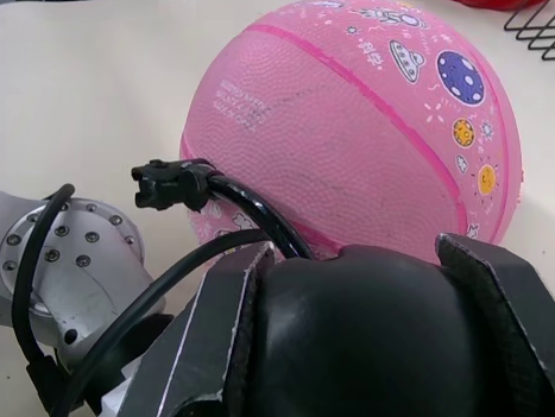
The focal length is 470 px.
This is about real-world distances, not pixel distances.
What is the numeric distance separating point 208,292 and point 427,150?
5.28 inches

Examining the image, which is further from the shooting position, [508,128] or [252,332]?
[508,128]

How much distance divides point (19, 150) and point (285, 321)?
40.9 cm

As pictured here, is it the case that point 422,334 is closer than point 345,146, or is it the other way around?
point 422,334

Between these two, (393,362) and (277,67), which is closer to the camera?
(393,362)

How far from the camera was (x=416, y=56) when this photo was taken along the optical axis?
18.9 centimetres

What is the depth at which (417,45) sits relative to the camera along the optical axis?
192 millimetres

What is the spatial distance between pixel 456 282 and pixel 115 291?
16.1 cm

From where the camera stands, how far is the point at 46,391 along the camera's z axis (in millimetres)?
193

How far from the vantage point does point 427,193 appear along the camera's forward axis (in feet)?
0.602

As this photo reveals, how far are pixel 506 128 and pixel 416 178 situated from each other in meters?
0.061

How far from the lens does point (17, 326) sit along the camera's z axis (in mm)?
193

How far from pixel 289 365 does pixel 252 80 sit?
15.5cm

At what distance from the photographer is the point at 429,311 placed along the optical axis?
6.7 cm

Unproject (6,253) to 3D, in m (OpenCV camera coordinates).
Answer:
(-0.119, 0.020, 0.210)

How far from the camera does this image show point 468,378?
6.1cm

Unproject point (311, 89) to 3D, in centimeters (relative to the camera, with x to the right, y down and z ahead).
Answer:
(1.4, -4.7, 18.6)

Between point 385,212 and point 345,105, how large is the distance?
45 mm

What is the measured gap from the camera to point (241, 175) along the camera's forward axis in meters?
0.193

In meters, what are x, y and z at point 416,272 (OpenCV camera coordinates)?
(0.023, 0.010, 0.074)

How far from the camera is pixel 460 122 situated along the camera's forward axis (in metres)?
0.187
